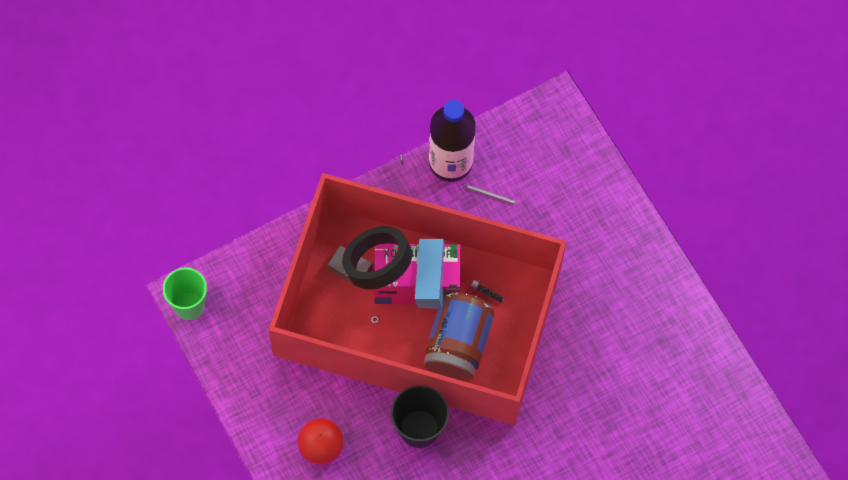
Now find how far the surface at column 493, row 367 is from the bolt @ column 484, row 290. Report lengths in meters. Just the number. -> 0.12
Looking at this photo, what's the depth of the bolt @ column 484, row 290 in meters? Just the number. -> 3.31
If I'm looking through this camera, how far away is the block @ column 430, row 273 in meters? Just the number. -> 3.23
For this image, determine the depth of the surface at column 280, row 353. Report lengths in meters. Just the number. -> 3.26
